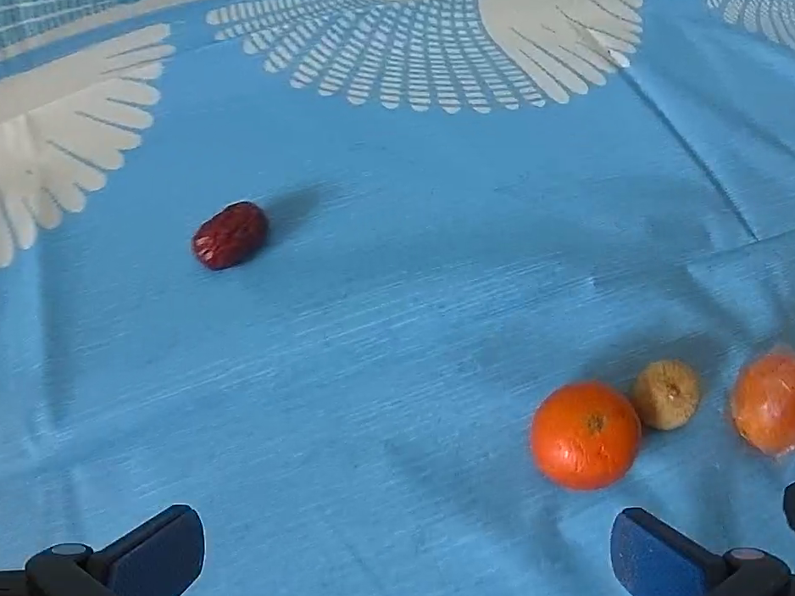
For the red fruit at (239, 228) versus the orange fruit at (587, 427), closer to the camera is the orange fruit.
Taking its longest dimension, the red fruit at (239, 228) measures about 3.2 centimetres.
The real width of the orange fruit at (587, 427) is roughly 3.7 centimetres.
